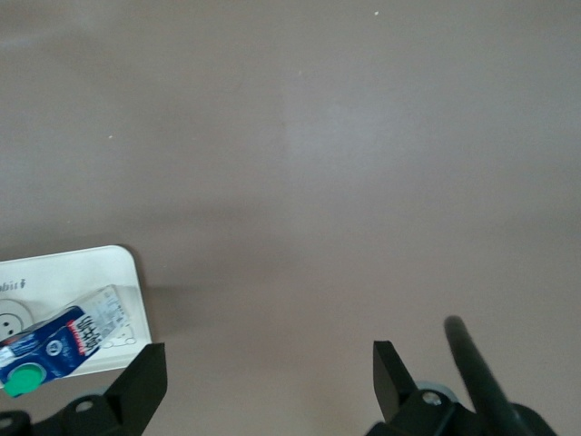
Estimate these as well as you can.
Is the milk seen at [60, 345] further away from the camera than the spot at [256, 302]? no
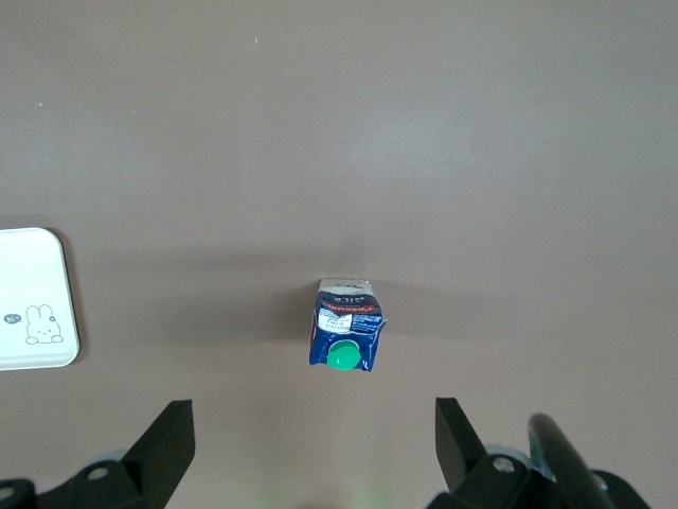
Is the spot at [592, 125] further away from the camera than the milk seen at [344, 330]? yes
